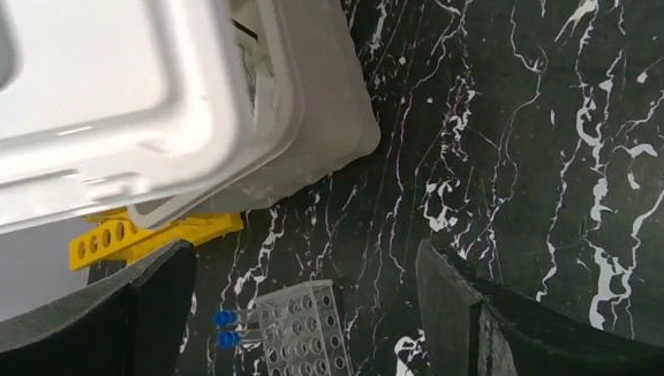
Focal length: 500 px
Between pixel column 542, row 203 and pixel column 410, row 268, the one that comes first in depth is pixel column 542, row 203.
The estimated depth of pixel column 528, row 264 from the camera is 0.36 metres.
The depth of pixel column 352, row 58 minus the depth of pixel column 10, row 226 comes out to 0.23 metres.
